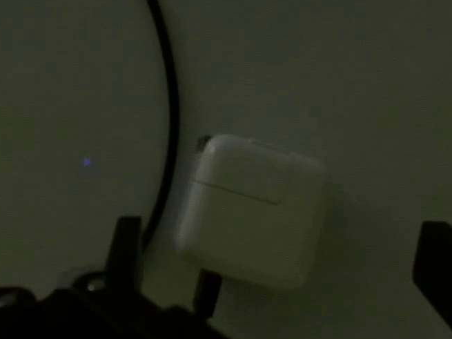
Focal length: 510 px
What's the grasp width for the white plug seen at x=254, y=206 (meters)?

0.046 m

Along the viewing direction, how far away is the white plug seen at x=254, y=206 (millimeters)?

166 mm

